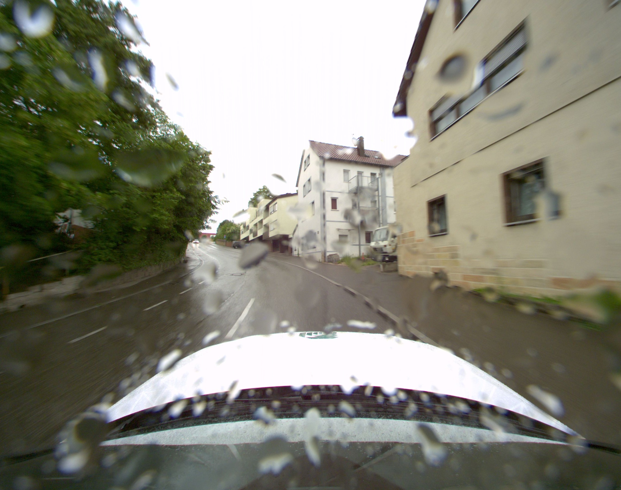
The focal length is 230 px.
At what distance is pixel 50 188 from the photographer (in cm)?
561

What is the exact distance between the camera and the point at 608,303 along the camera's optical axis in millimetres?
3691

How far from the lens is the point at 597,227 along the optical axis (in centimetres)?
391

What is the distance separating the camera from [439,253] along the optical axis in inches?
295

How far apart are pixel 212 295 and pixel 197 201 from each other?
8.60 metres

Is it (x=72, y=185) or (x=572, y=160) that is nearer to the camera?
(x=572, y=160)

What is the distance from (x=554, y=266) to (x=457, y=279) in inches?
94.9

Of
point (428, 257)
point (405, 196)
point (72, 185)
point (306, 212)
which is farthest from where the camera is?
point (306, 212)

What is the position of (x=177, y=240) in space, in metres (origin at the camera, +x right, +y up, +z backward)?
(-8.91, 0.23, -15.08)

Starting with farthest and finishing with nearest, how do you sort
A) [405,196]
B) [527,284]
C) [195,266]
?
[195,266], [405,196], [527,284]

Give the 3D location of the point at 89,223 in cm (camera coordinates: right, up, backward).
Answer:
(-790, 70, -815)

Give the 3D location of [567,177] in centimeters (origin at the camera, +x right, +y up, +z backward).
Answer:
(468, 120, -431)

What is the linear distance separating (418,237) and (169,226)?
11.6 m

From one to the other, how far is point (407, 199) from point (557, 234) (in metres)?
5.13

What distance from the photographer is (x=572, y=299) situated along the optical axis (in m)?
4.21

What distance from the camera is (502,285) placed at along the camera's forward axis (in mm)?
5469

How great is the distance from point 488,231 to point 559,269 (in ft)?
5.41

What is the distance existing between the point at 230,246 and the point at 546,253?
7007 centimetres

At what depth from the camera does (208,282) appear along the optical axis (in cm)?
1022

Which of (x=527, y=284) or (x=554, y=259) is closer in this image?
(x=554, y=259)

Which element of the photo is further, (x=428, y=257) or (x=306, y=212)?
(x=306, y=212)

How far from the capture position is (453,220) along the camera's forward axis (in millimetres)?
6970

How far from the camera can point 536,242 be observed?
15.8ft
